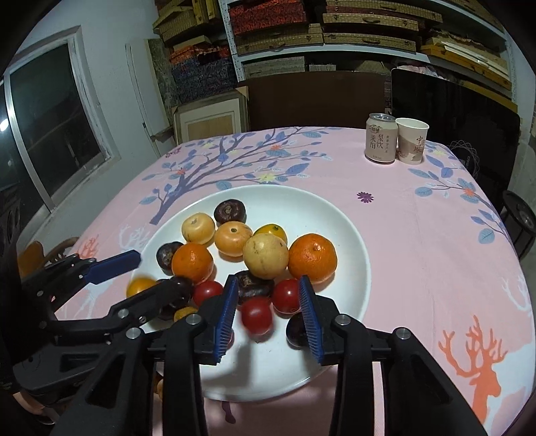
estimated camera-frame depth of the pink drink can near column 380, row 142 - 32 cm
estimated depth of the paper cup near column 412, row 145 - 30 cm
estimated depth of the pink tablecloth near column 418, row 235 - 21 cm
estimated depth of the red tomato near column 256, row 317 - 14 cm
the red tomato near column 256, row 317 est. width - 2 cm
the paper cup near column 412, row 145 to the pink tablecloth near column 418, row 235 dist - 20 cm
